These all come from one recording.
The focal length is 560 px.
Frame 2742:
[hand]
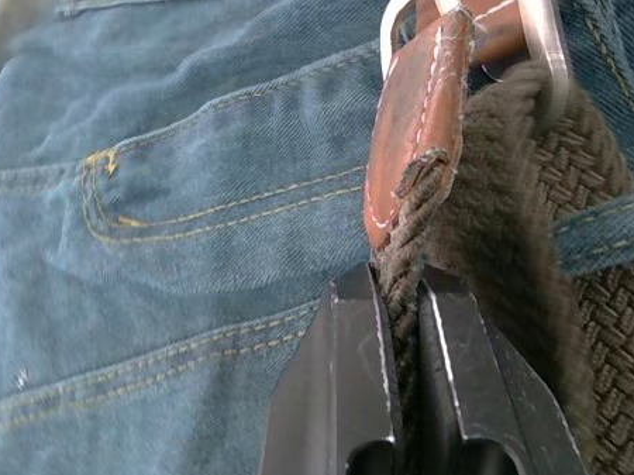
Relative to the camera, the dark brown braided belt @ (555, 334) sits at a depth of 4 inches.
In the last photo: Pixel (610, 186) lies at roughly 4 inches from the camera.
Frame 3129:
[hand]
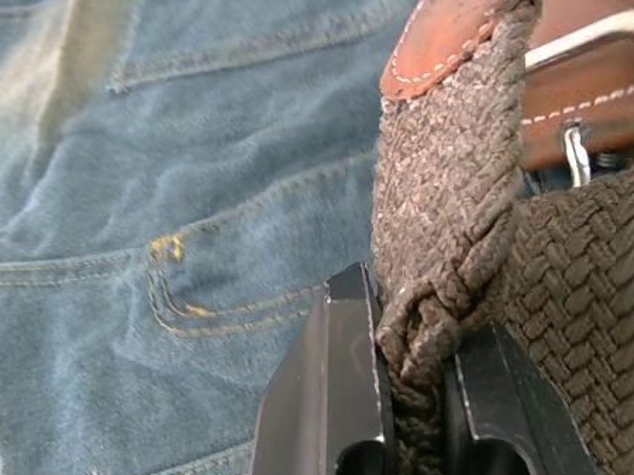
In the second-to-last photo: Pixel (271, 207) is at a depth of 6 inches.
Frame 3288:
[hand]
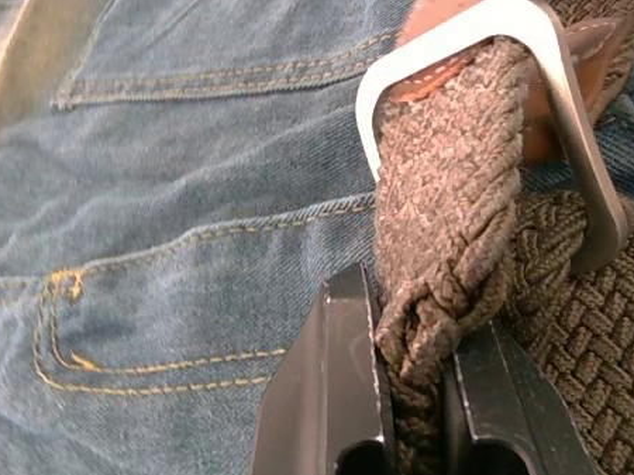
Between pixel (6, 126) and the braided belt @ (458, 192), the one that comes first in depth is the braided belt @ (458, 192).
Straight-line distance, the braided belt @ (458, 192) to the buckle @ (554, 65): 1 inch.
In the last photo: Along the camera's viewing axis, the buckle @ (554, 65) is 3 inches out.
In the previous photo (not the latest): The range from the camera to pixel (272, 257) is 7 inches.
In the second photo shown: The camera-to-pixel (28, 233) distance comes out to 10 inches.
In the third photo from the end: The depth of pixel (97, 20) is 10 inches.
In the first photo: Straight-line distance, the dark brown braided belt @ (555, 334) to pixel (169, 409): 5 inches.
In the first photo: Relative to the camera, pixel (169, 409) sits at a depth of 6 inches.
